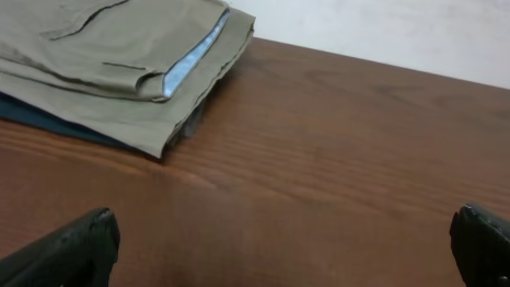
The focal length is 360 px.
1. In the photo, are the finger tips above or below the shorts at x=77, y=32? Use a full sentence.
In the photo, the finger tips are below the shorts at x=77, y=32.
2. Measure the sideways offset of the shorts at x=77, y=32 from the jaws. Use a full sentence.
Lining my fingers up with the shorts at x=77, y=32 takes a sideways move of 212 mm to the left.
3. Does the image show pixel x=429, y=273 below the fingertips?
Yes.
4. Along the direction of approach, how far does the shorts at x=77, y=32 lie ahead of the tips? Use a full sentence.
The approach-axis offset between the TCP and the shorts at x=77, y=32 is 279 mm.
